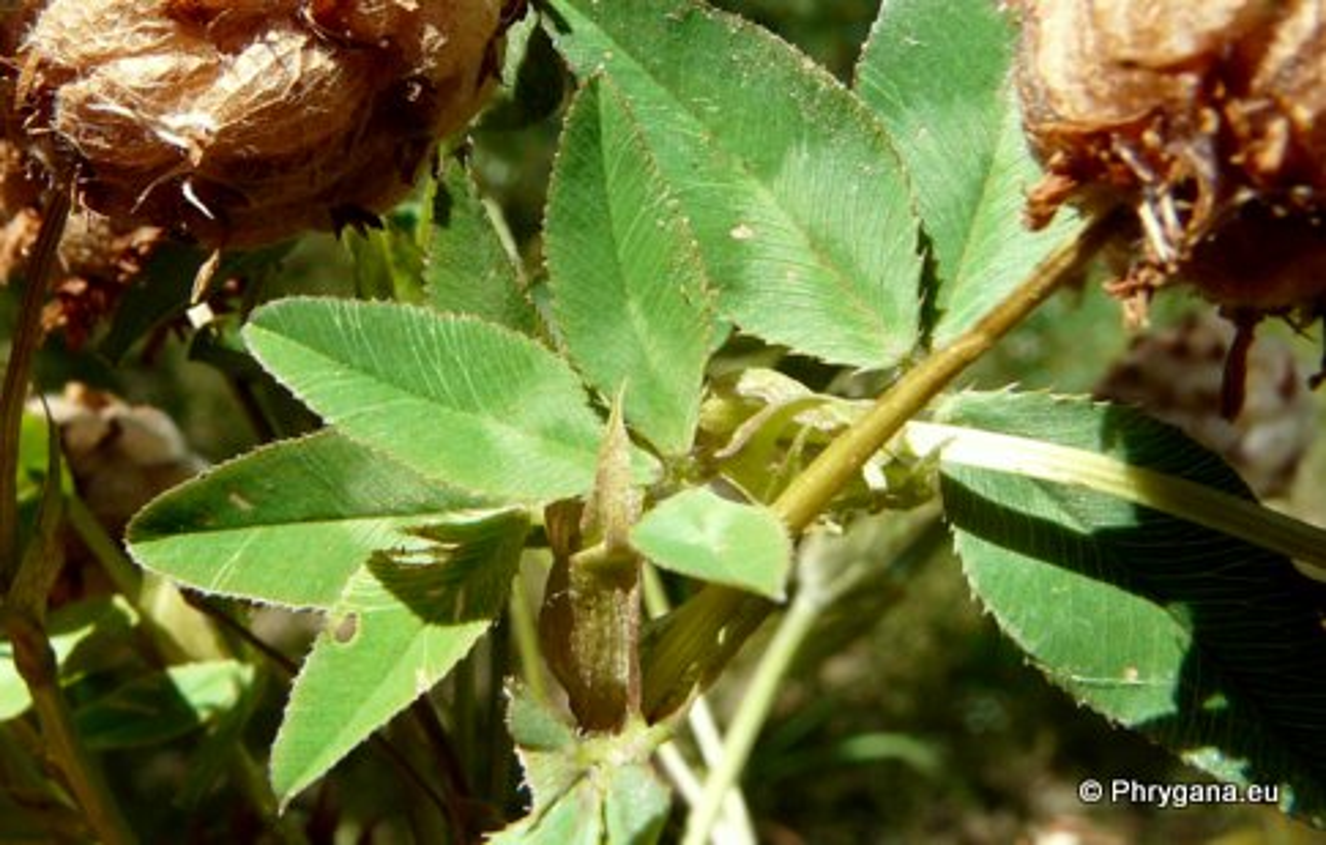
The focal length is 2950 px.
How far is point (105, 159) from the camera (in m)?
0.128
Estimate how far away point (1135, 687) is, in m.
0.131
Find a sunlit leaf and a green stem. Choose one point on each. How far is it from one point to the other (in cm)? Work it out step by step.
Sunlit leaf: pixel (436, 392), depth ~ 12.7 cm
Green stem: pixel (835, 471), depth ~ 12.4 cm
Offset in the image plane ~ 1.7 cm
Depth offset = 12.7 - 12.4 = 0.3 cm
Distance = sqrt(offset in the image plane**2 + depth offset**2) = sqrt(1.7**2 + 0.3**2) = 1.7 cm
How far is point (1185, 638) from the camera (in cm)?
13.2
